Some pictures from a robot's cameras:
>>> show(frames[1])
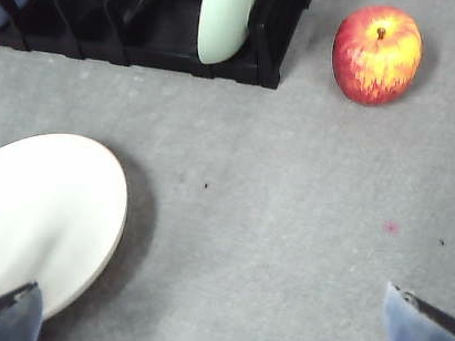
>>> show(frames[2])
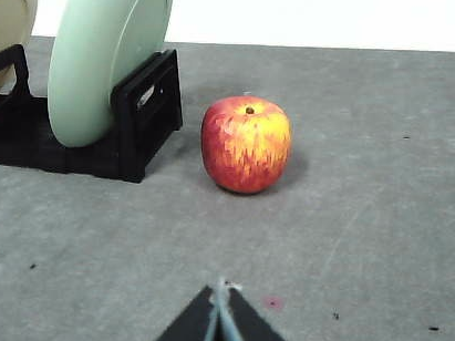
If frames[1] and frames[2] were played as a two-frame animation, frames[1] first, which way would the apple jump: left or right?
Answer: left
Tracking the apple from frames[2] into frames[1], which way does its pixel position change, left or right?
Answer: right
